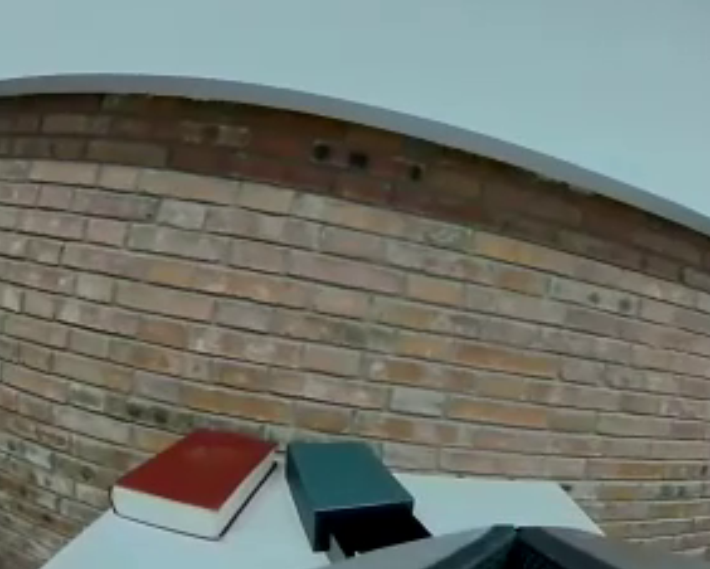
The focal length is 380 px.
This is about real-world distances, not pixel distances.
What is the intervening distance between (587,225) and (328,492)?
744 millimetres

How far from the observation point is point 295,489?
1.920 ft

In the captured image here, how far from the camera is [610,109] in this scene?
0.619m

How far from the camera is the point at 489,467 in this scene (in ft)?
2.379

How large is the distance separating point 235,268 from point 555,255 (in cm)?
66.4

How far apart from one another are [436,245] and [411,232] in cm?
5.7

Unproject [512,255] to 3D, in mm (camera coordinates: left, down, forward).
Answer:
(-321, -68, 753)

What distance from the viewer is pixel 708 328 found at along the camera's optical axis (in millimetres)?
682

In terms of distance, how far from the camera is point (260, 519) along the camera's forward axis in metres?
0.537

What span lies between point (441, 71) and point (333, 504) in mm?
725

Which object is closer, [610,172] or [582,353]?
[610,172]

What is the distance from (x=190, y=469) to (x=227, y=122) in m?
0.664

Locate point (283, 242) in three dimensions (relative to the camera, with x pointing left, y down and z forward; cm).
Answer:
(14.3, -8.2, 80.3)

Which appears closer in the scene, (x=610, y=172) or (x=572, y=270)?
(x=610, y=172)

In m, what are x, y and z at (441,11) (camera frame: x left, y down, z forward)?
(-0.125, -0.529, 0.665)

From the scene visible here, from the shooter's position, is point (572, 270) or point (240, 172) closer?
point (572, 270)

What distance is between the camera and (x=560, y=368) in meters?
0.723

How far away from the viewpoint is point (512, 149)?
65.5cm

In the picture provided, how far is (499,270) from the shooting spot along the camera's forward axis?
0.753 m

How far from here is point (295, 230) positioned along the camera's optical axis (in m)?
0.802

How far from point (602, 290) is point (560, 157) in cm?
32.7
